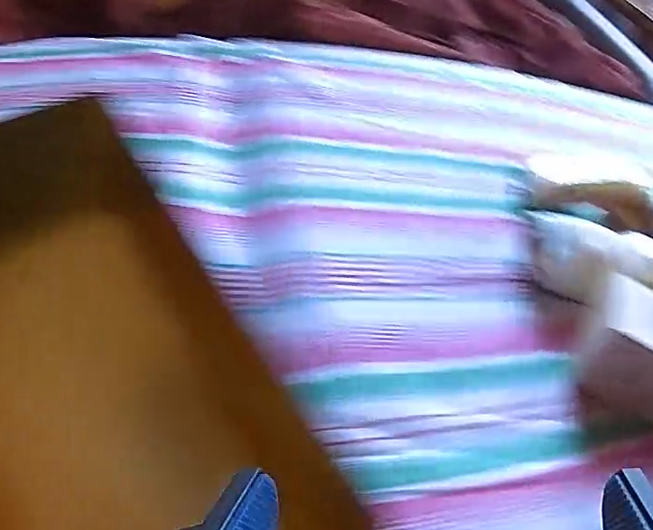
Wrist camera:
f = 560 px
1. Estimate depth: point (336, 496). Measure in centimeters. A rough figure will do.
19 centimeters
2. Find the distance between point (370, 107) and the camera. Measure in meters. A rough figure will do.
0.42 meters
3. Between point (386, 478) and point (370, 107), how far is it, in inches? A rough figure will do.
11 inches
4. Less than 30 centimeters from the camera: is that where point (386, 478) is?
yes
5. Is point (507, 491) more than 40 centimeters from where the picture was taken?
no
